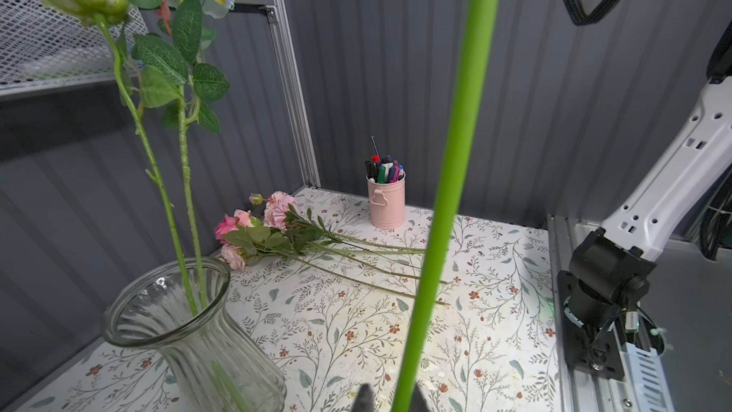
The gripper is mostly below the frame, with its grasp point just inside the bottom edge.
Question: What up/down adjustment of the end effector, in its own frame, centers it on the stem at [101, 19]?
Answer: 144 millimeters up

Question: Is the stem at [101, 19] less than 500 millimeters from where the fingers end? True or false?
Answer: True

